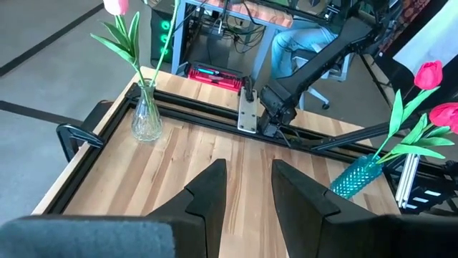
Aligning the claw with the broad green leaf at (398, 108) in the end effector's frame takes 299 mm right and 50 mm down.
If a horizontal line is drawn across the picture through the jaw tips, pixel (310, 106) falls above it.
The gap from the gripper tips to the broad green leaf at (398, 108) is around 439 mm.
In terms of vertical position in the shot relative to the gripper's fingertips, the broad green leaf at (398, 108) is further up.
